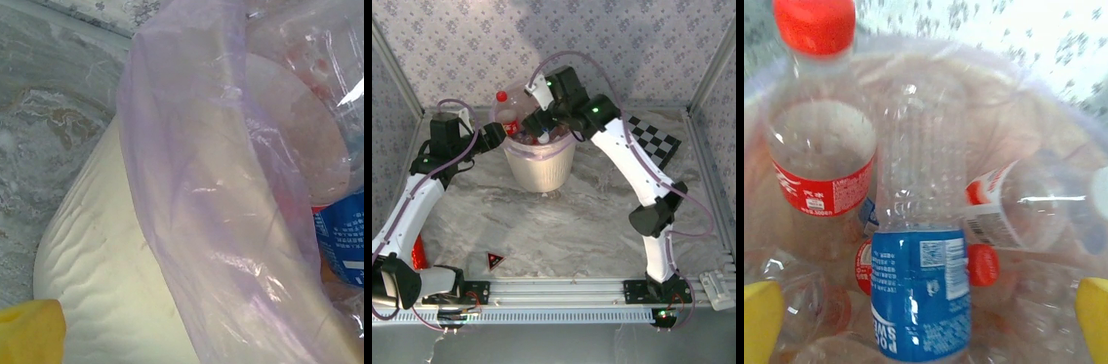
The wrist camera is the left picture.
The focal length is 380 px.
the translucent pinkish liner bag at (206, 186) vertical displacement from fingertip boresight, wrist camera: 3.1 centimeters up
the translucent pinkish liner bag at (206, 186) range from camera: 8.8 centimeters
